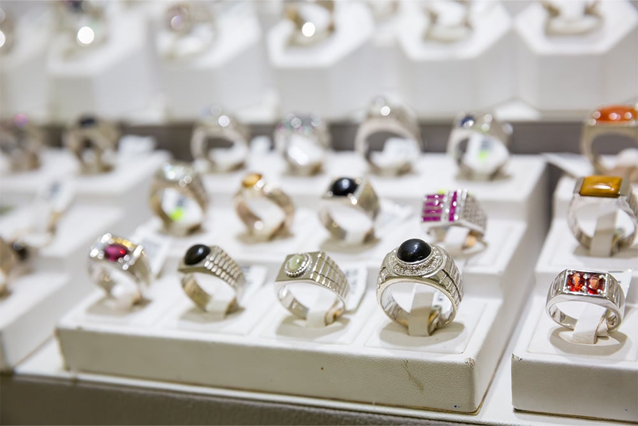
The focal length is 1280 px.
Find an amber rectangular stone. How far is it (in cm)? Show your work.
Location: (601, 186)
Opposite edges: (580, 187), (619, 186)
Size in pixels = sqrt((619 - 580)^2 + (187 - 186)^2) = 39 px
Physical size ≈ 1.2 cm
Distance from the camera = focal length * physical size / size in pixels = 1280 * 1.2 / 39 = 39.4 cm
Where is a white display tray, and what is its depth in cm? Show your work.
Location: (305, 347)
Opposite edges: (64, 351), (511, 328)
Size in pixels = sqrt((511 - 64)^2 + (351 - 328)^2) = 448 px
Physical size ≈ 14.6 cm
Distance from the camera = focal length * physical size / size in pixels = 1280 * 14.6 / 448 = 41.7 cm
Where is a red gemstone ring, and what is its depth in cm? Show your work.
Location: (586, 294)
Opposite edges: (547, 292), (624, 299)
Size in pixels = sqrt((624 - 547)^2 + (299 - 292)^2) = 77 px
Physical size ≈ 2.3 cm
Distance from the camera = focal length * physical size / size in pixels = 1280 * 2.3 / 77 = 38.2 cm
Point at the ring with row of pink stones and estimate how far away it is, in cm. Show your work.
Location: (453, 215)
Opposite edges: (423, 207), (487, 223)
Size in pixels = sqrt((487 - 423)^2 + (223 - 207)^2) = 66 px
Physical size ≈ 2.2 cm
Distance from the camera = focal length * physical size / size in pixels = 1280 * 2.2 / 66 = 42.7 cm
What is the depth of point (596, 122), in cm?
45.7
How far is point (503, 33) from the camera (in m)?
0.513
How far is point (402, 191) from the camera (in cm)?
48.5
